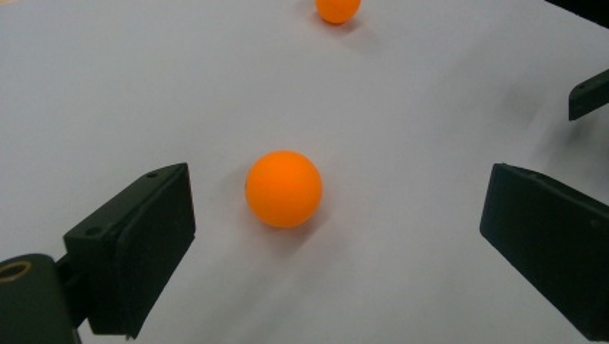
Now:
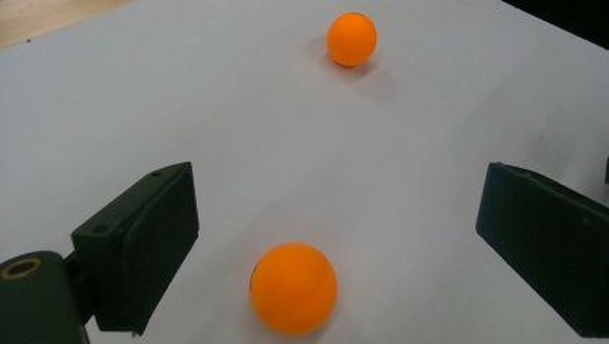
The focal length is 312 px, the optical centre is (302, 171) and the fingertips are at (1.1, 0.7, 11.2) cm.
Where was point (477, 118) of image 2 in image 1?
[454, 70]
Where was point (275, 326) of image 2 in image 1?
[268, 220]
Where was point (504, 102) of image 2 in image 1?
[480, 57]
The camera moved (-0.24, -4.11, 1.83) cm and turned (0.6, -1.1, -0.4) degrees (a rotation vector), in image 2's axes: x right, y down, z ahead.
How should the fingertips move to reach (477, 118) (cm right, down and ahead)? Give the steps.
Same point in image 1: (454, 70)
Lens distortion: small
Without the rotation = (454, 70) rotated by (-0.6, 1.1, 0.4) degrees = (462, 74)
Disparity in y = 74 - 118 = -44 px
Pixels from centre = 74 - 171 = -97 px
Depth = (focal length × move down - pixels from centre × move ahead) / disparity = (312 × (-4.11) - (-97) × 1.83) / (-44) = (-1282.32 - (-177.51)) / (-44) = -1104.81 / (-44) = 25.1 cm
Right of the camera = (x - centre x) × depth / focal length = (477 - 302) × 25.1 / 312 = 14.1 cm
Down from the camera = (y - centre y) × depth / focal length = (118 - 171) × 25.1 / 312 = -4.3 cm
From the fingertips = (right, down, depth) - fingertips = (14.1, -4.3, 25.1) - (1.1, 0.7, 11.2) = (13.0, -5.0, 13.9) cm
Between the fingers? no
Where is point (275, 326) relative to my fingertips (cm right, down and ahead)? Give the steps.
Same point in image 1: (268, 220)
Lens distortion: small
Without the rotation = (268, 220) rotated by (-0.6, 1.1, 0.4) degrees = (274, 223)
Disparity in y = 223 - 326 = -103 px
Pixels from centre = 223 - 171 = 52 px
Depth = (focal length × move down - pixels from centre × move ahead) / disparity = (312 × (-4.11) - 52 × 1.83) / (-103) = (-1282.32 - 95.16) / (-103) = -1377.48 / (-103) = 13.4 cm
Right of the camera = (x - centre x) × depth / focal length = (275 - 302) × 13.4 / 312 = -1.2 cm
Down from the camera = (y - centre y) × depth / focal length = (326 - 171) × 13.4 / 312 = 6.7 cm
From the fingertips = (right, down, depth) - fingertips = (-1.2, 6.7, 13.4) - (1.1, 0.7, 11.2) = (-2.3, 6.0, 2.2) cm
Between the fingers? no
